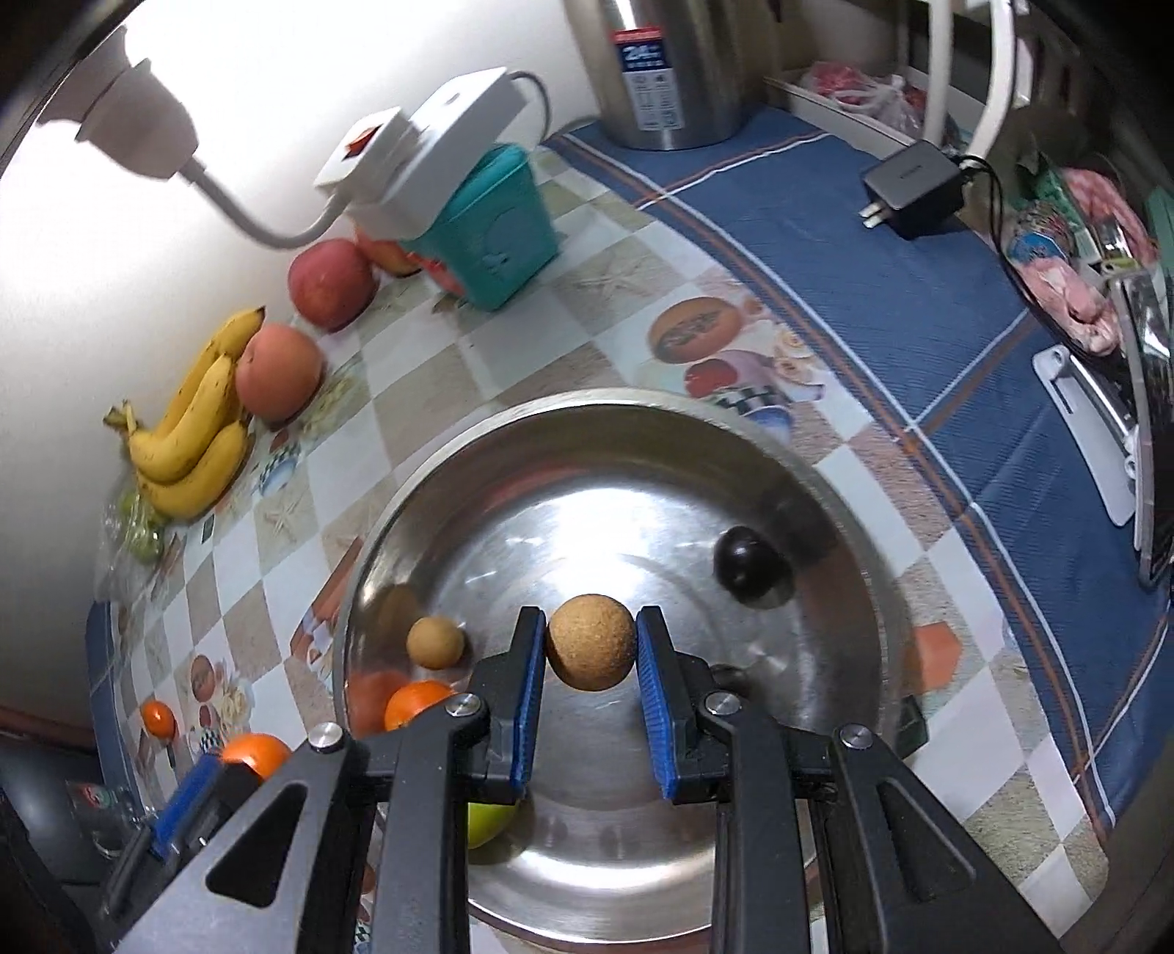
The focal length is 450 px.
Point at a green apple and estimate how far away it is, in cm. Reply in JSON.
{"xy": [486, 820], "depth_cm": 14.4}
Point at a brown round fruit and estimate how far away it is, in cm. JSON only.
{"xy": [593, 630], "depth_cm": 11.8}
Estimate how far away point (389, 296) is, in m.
0.305
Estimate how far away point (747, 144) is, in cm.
26.1
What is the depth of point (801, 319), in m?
0.201
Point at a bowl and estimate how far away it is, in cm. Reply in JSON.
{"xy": [613, 492], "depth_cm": 19.8}
